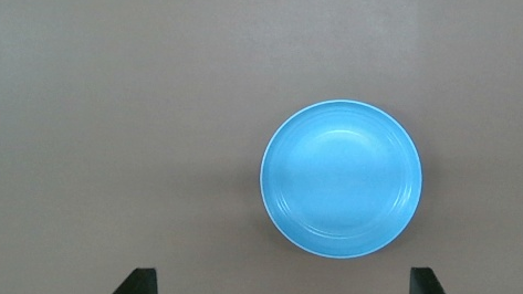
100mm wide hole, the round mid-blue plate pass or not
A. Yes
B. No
B

